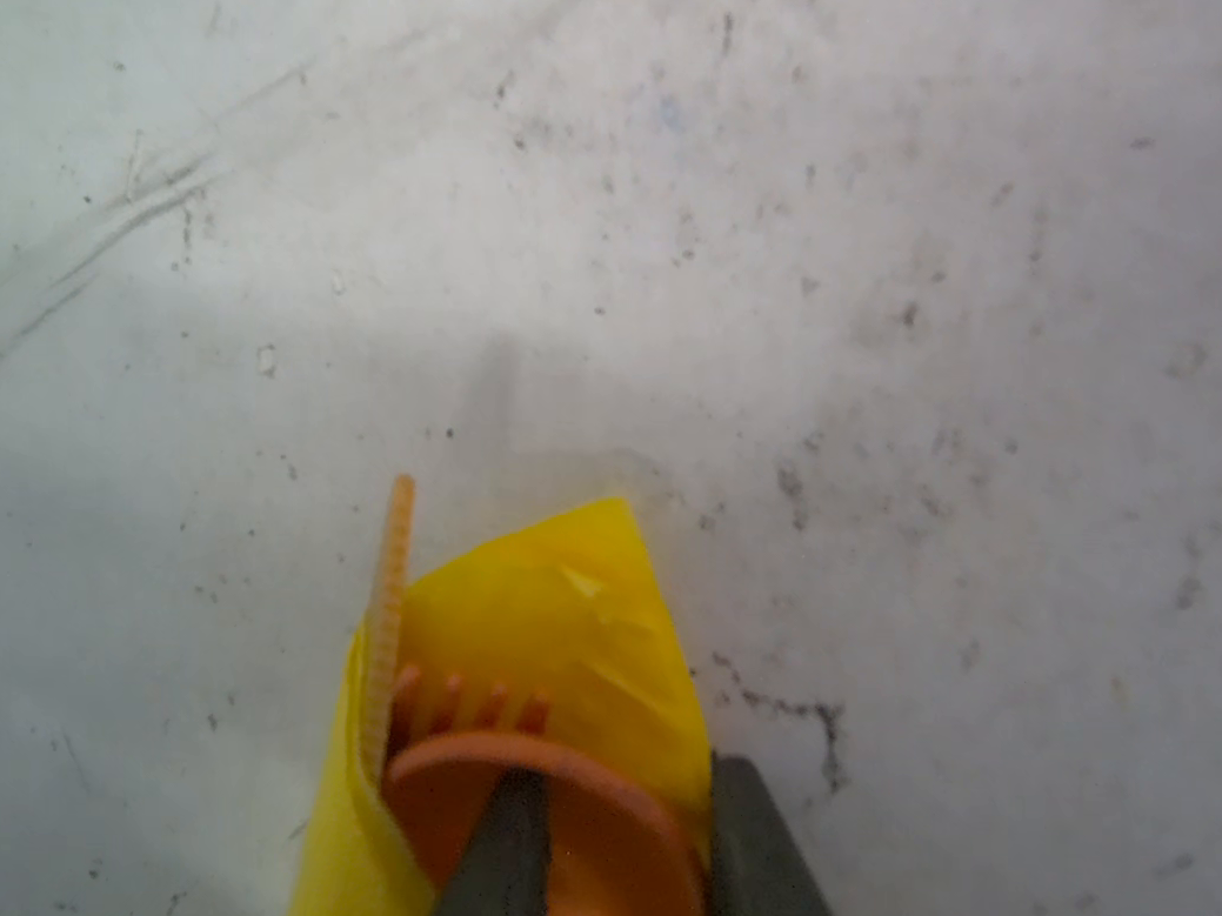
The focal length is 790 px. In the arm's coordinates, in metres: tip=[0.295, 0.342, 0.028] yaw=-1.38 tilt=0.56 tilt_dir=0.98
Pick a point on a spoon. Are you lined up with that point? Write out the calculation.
Spoon: at (615, 877)
Where the gripper would land: (608, 804)
Gap right in the image ≈ 0.003 m
Gap up in the image ≈ -0.004 m
Image right, in the arm's axes = (cos(yaw), sin(yaw)) = (cos(-1.38), sin(-1.38)) = (0.190, -0.982)
Image up, in the arm's axes = (-sin(yaw), cos(yaw)) = (0.982, 0.190)
Move = gap right · image right + gap up · image up = 0.003 · (0.190, -0.982) + (-0.004) · (0.982, 0.190) = (-0.003, -0.004) m
New position = tip + move = (0.295, 0.342) + (-0.003, -0.004) = (0.292, 0.338) m
Length of the move = √((-0.003)² + (-0.004)²) = 0.005 m
Lined up (within 0.02 m)? 0.005 < 0.02, so yes
